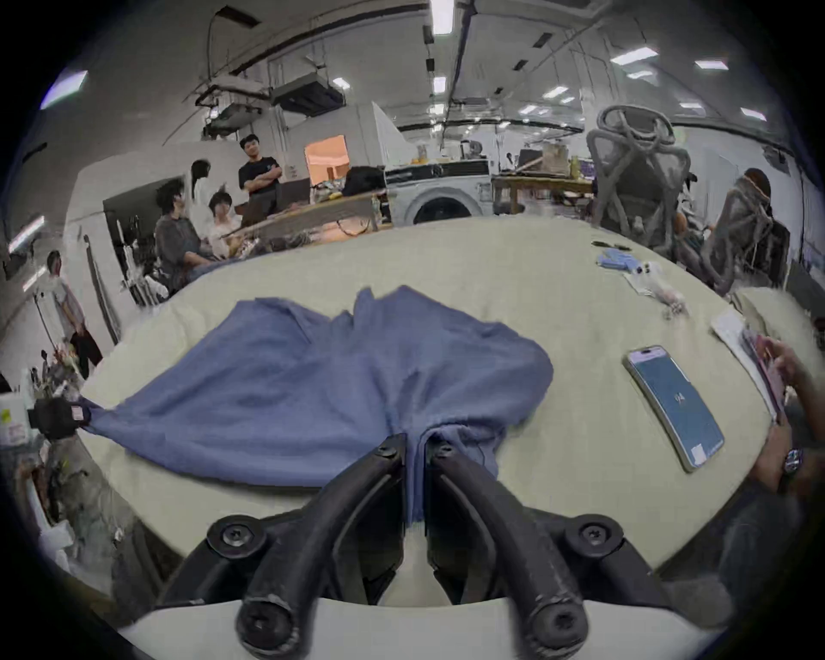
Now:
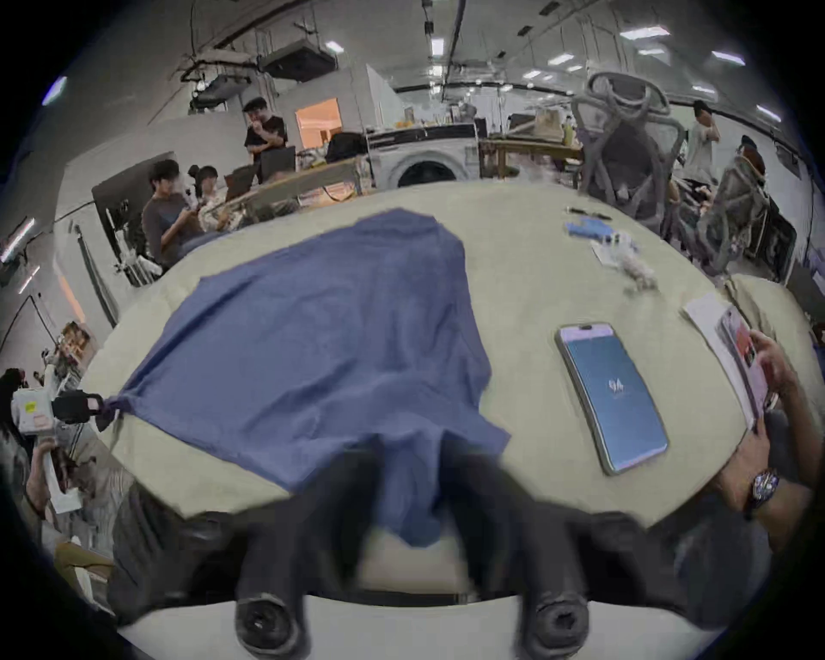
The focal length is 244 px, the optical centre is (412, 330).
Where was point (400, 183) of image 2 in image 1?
[415, 219]
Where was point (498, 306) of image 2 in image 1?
[566, 336]
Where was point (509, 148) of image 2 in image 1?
[519, 184]
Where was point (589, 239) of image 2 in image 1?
[620, 270]
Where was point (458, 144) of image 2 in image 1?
[472, 180]
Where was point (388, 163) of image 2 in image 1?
[405, 198]
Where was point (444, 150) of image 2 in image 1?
[459, 186]
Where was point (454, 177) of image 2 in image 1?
[469, 213]
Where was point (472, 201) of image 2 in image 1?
[499, 236]
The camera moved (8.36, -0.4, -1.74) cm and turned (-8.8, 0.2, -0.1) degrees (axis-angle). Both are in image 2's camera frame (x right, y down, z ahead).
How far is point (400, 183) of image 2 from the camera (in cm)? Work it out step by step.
Match in image 1: (415, 219)
Lens distortion: too large to triangulate
Depth ~ 123.2 cm
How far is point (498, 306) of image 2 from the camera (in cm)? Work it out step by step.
Match in image 1: (566, 336)
Lens distortion: too large to triangulate
Depth ~ 27.2 cm
